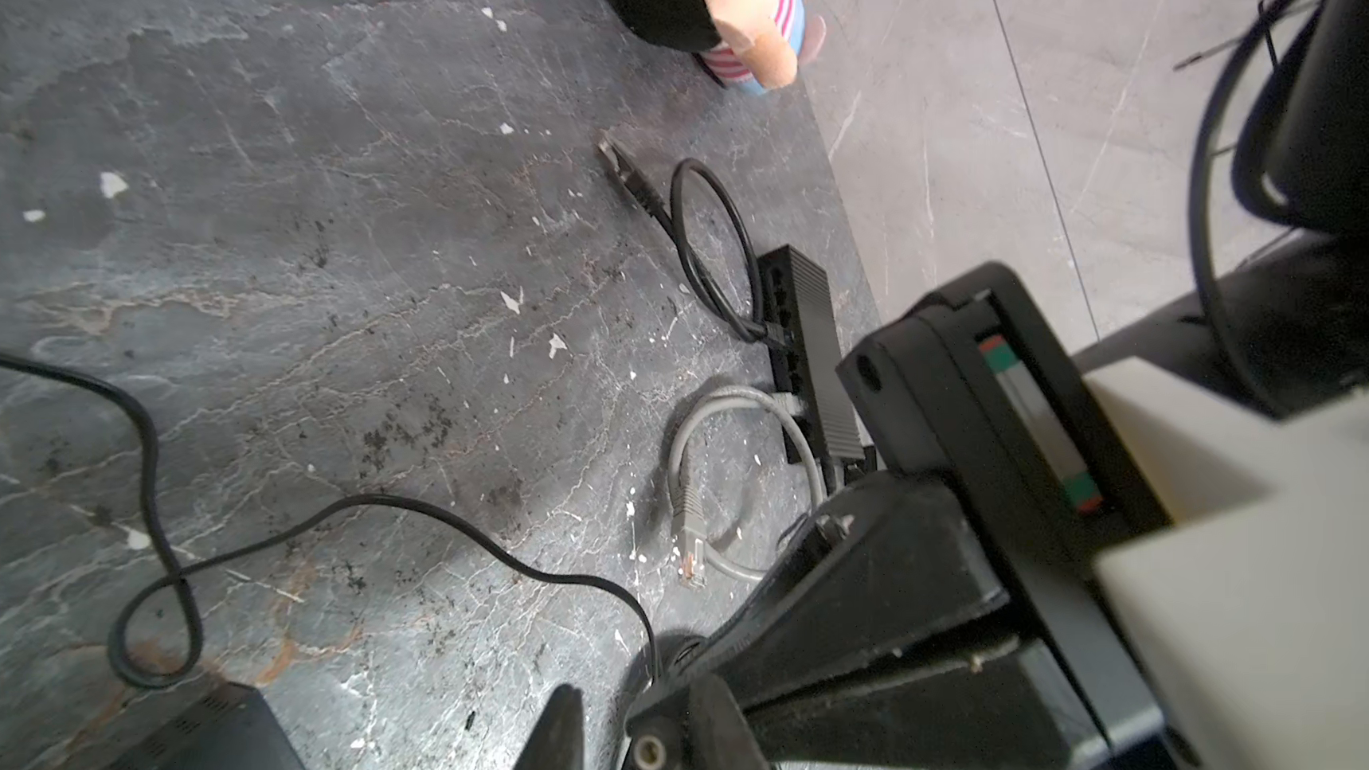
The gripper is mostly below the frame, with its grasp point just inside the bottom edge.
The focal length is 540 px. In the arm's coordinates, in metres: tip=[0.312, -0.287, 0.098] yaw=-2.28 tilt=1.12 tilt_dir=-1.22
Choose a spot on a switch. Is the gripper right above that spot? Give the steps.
Switch: at (807, 349)
Where the gripper would land: (407, 709)
Error right in the picture ≈ 0.222 m
Error up in the picture ≈ 0.191 m
Picture right, in the arm's axes = (cos(yaw), sin(yaw)) = (cos(-2.28), sin(-2.28)) = (-0.651, -0.759)
Picture up, in the arm's axes = (-sin(yaw), cos(yaw)) = (0.759, -0.651)
Move = error right × picture right + error up × picture up = 0.222 × (-0.651, -0.759) + 0.191 × (0.759, -0.651) = (0.000, -0.293) m
Target = tip + move = (0.312, -0.287) + (0.000, -0.293) = (0.312, -0.580) m
Length of the move = √(0.000² + (-0.293)²) = 0.293 m
Lined up (within 0.02 m)? 0.293 ≥ 0.02, so no
